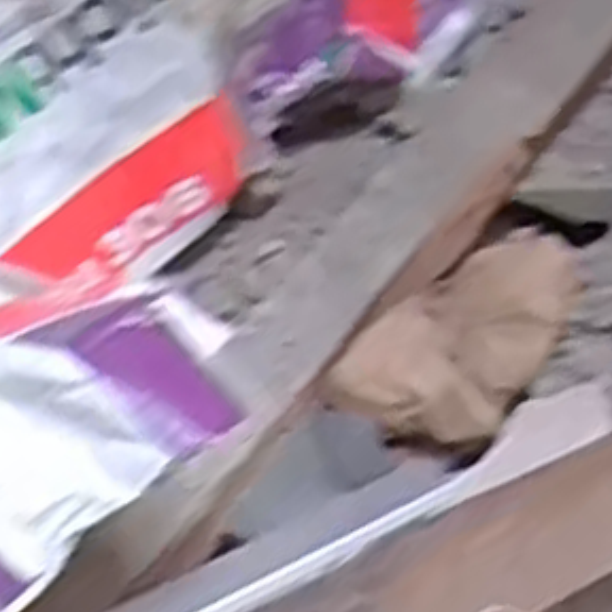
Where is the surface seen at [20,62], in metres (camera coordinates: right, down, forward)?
(-0.144, -0.123, 0.693)

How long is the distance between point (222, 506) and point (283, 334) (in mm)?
91

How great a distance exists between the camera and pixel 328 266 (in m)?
0.691

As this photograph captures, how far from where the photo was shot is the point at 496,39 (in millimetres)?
847

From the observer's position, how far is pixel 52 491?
45.9cm

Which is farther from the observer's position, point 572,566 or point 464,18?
point 464,18

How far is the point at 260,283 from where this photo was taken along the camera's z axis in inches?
30.60

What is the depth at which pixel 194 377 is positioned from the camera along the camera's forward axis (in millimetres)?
481

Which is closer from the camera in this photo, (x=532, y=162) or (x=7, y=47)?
(x=7, y=47)

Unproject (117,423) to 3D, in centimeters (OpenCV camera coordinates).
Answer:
(-6.3, 3.9, 45.8)

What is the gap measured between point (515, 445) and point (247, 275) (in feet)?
0.733

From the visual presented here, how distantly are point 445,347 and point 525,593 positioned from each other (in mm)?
174

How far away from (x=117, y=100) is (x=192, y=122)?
0.140ft

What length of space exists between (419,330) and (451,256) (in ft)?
0.260

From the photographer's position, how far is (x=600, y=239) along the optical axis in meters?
0.801

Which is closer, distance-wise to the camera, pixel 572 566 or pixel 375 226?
pixel 572 566

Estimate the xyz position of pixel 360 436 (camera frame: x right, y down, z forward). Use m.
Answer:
(0.026, 0.064, 0.666)

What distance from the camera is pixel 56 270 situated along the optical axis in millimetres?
721

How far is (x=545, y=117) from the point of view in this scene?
0.784 metres

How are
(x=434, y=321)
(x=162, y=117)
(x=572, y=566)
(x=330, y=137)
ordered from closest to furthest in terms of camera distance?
(x=572, y=566), (x=434, y=321), (x=162, y=117), (x=330, y=137)

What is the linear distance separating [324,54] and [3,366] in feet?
1.348

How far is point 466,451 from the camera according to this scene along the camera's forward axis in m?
0.638

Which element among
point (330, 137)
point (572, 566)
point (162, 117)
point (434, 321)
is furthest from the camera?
point (330, 137)
